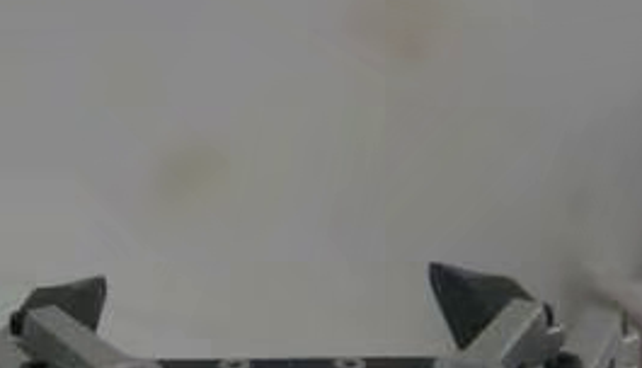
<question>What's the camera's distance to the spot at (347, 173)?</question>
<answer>0.737 m.</answer>
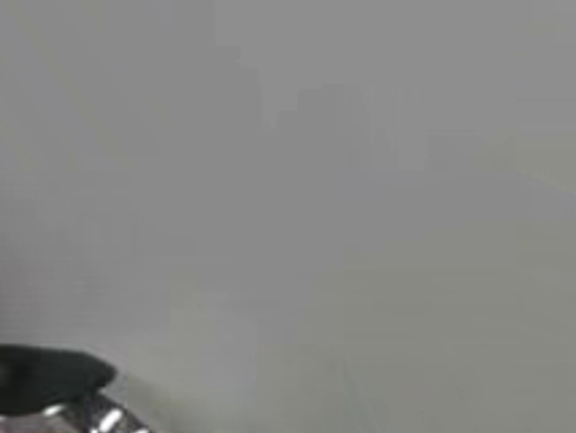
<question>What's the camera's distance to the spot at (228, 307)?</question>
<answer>0.740 m.</answer>
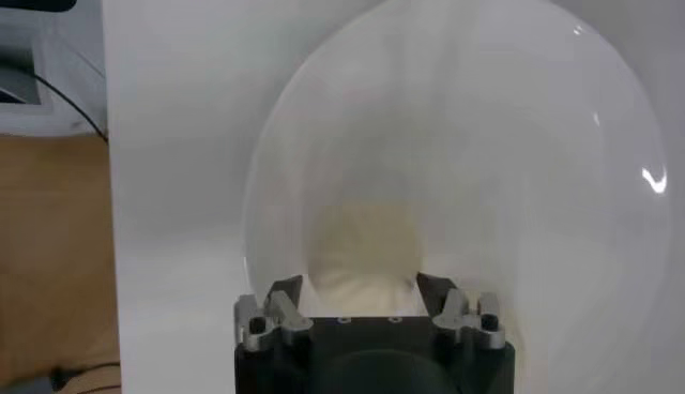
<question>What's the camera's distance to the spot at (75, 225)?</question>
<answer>0.888 m.</answer>
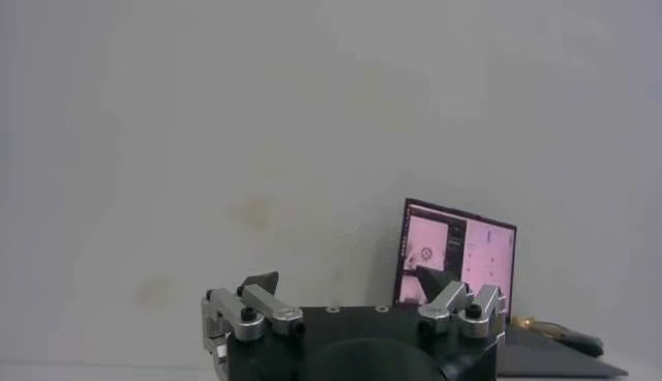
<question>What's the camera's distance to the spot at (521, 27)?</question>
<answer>0.990 m.</answer>
